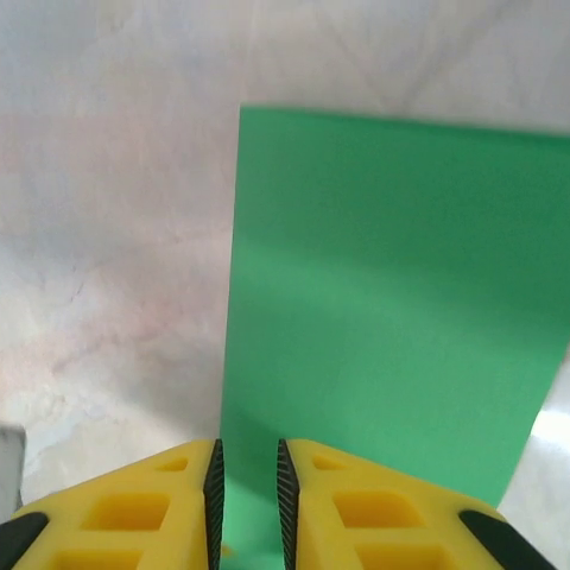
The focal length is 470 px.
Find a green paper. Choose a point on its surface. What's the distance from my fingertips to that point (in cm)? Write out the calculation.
Where the fingertips would meet: at (250, 462), depth ≈ 9.3 cm
Green paper: at (418, 261), depth ≈ 12.4 cm
Ahead = object depth − fingertip depth = 12.4 − 9.3 = 3.1 cm
Right of the fingertips ≈ 4.6 cm
Down from the fingertips ≈ -4.2 cm
Distance = √(ahead² + right² + down²) = √(3.1² + 4.6² + (-4.2)²) = 7.0 cm
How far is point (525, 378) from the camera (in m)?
0.115
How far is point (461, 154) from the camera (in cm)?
11.1
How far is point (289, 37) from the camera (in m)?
0.130
